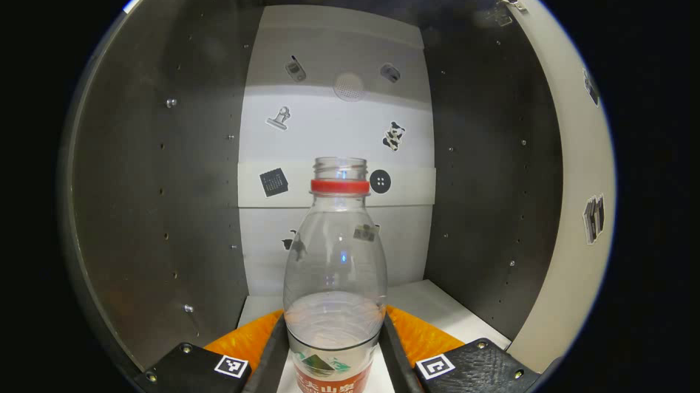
> I need to know which is nearer the camera, the open cabinet seen at (x=157, y=206) or the point at (x=522, y=179).
The open cabinet seen at (x=157, y=206).
> Estimate how far from the lens the upright bottle seen at (x=335, y=280) is. Give it in cm.
Around 9.9 centimetres.
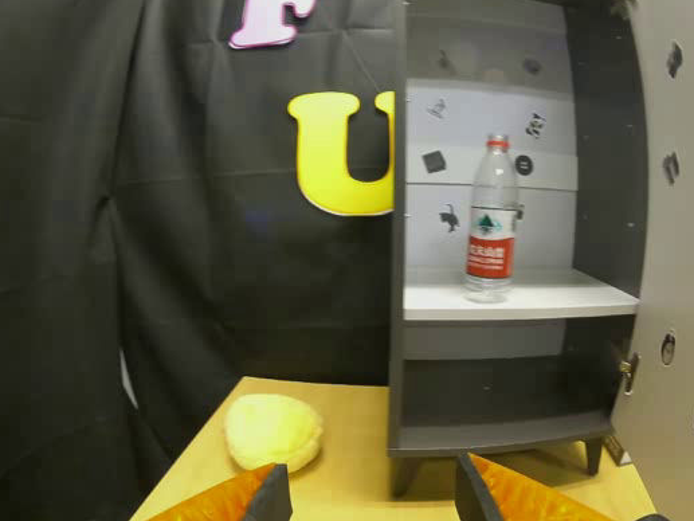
> I need to know which is nearer the camera, the point at (x=498, y=341) or the point at (x=279, y=408).
The point at (x=279, y=408).
> Estimate how far from the lens the point at (x=451, y=206) is. Give it in cm.
Around 72.0 centimetres.
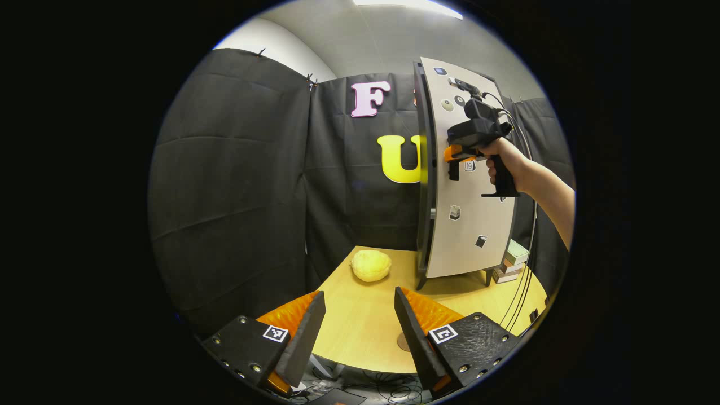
> I need to know which is nearer the camera, the door seen at (x=470, y=185) or the point at (x=258, y=167).
The door seen at (x=470, y=185).
> Estimate how far from the lens the point at (x=414, y=238) is. Give it in cm.
Around 99.5 centimetres.
